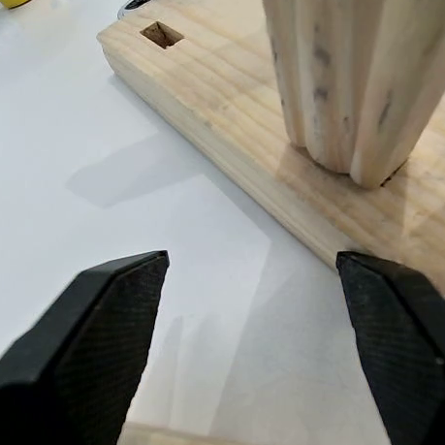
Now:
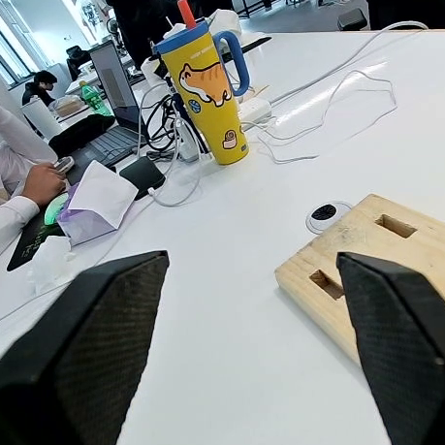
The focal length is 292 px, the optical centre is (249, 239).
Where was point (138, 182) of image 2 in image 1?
out of view
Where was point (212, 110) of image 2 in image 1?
out of view
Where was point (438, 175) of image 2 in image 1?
out of view
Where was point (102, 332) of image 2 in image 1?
on the gripper
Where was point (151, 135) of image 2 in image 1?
out of view
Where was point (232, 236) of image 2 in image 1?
[25, 66]
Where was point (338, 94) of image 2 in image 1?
out of view
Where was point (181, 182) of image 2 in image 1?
out of view
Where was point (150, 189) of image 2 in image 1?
out of view
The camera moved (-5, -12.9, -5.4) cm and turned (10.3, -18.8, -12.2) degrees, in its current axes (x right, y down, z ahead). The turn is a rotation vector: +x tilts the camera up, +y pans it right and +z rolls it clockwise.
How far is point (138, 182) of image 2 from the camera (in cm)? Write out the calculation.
In image 1: out of view, so can't triangulate
Estimated depth ≈ 62.3 cm
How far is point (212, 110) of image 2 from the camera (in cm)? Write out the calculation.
In image 1: out of view, so can't triangulate
Estimated depth ≈ 48.5 cm
